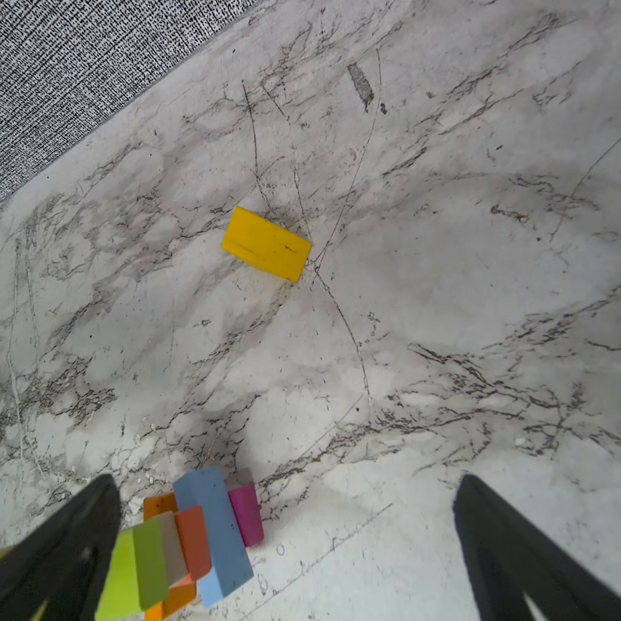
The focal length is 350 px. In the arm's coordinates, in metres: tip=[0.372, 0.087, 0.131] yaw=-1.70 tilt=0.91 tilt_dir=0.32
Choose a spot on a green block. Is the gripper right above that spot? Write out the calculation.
Green block: pixel (135, 589)
Where the gripper would land: (387, 459)
Offset right in the image ≈ -0.087 m
Offset up in the image ≈ -0.044 m
Image right, in the arm's axes = (cos(yaw), sin(yaw)) = (cos(-1.70), sin(-1.70)) = (-0.129, -0.992)
Image up, in the arm's axes = (-sin(yaw), cos(yaw)) = (0.992, -0.129)
Move = offset right · image right + offset up · image up = -0.087 · (-0.129, -0.992) + (-0.044) · (0.992, -0.129) = (-0.032, 0.092) m
Goal = tip + move = (0.372, 0.087) + (-0.032, 0.092) = (0.340, 0.179) m
Length of the move = √((-0.032)² + 0.092²) = 0.097 m
Lined up (within 0.02 m)? 0.097 ≥ 0.02, so no
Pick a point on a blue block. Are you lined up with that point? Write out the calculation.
Blue block: pixel (201, 488)
Where the gripper would land: (387, 459)
Offset right in the image ≈ -0.100 m
Offset up in the image ≈ -0.016 m
Image right, in the arm's axes = (cos(yaw), sin(yaw)) = (cos(-1.70), sin(-1.70)) = (-0.129, -0.992)
Image up, in the arm's axes = (-sin(yaw), cos(yaw)) = (0.992, -0.129)
Move = offset right · image right + offset up · image up = -0.100 · (-0.129, -0.992) + (-0.016) · (0.992, -0.129) = (-0.003, 0.101) m
Goal = tip + move = (0.372, 0.087) + (-0.003, 0.101) = (0.369, 0.188) m
Length of the move = √((-0.003)² + 0.101²) = 0.101 m
Lined up (within 0.02 m)? 0.101 ≥ 0.02, so no
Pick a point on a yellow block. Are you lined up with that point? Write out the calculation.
Yellow block: pixel (259, 242)
Where the gripper would land: (387, 459)
Offset right in the image ≈ -0.068 m
Offset up in the image ≈ 0.127 m
Image right, in the arm's axes = (cos(yaw), sin(yaw)) = (cos(-1.70), sin(-1.70)) = (-0.129, -0.992)
Image up, in the arm's axes = (-sin(yaw), cos(yaw)) = (0.992, -0.129)
Move = offset right · image right + offset up · image up = -0.068 · (-0.129, -0.992) + 0.127 · (0.992, -0.129) = (0.135, 0.051) m
Goal = tip + move = (0.372, 0.087) + (0.135, 0.051) = (0.507, 0.138) m
Length of the move = √(0.135² + 0.051²) = 0.144 m
Lined up (within 0.02 m)? 0.144 ≥ 0.02, so no
